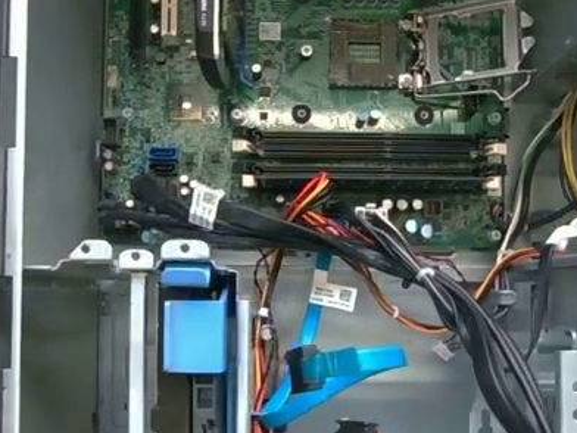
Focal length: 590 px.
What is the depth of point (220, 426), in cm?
21.9
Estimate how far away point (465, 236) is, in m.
0.355
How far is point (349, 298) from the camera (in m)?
0.310
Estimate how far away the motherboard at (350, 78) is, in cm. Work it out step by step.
True size ≈ 24.5 cm
Opposite edges: (104, 71), (518, 84)
Size in pixels = sqrt((518 - 104)^2 + (84 - 71)^2) = 414 px
Depth = focal length * true size / size in pixels = 590 * 24.5 / 414 = 34.9 cm
